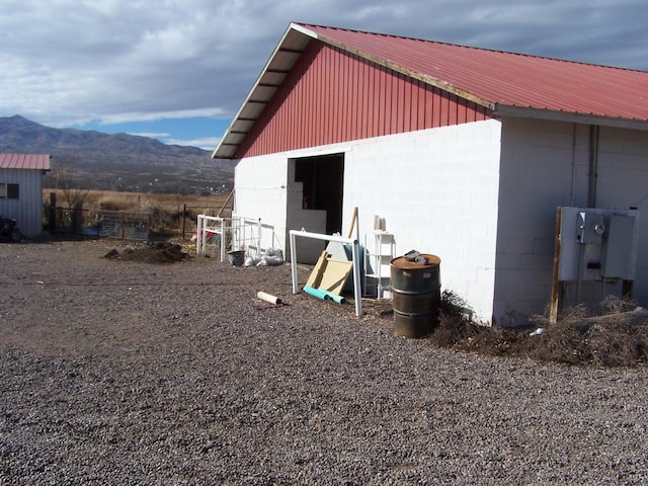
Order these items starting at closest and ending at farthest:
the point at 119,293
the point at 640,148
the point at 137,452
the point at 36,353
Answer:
1. the point at 137,452
2. the point at 36,353
3. the point at 640,148
4. the point at 119,293

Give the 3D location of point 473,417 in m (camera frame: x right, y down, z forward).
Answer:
(1.31, 1.54, 5.62)

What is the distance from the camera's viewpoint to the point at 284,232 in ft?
57.3

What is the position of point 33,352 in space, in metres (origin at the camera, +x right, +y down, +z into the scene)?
(-3.45, 1.31, 7.61)

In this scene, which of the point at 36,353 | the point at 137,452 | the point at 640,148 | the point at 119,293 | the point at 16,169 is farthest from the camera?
the point at 16,169

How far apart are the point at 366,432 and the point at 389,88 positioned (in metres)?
8.08

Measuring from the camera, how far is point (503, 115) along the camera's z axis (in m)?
8.69

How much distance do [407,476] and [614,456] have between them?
5.41ft

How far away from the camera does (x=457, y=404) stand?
6000 millimetres

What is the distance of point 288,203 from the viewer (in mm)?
17359

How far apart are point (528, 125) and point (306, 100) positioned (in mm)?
7815

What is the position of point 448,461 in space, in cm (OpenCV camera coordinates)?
(90, 159, 466)

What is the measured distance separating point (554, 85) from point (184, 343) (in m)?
7.69

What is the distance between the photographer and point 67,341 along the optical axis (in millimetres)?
8258

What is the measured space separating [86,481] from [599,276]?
7192mm

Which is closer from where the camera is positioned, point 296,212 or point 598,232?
point 598,232

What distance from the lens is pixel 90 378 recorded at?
6617mm

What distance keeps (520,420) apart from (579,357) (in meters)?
2.45

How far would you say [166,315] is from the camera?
10.1 meters

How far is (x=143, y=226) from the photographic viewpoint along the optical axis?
84.0ft

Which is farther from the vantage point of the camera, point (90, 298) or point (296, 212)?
point (296, 212)

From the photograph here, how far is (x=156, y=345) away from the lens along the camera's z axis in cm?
813

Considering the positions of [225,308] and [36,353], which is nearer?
[36,353]
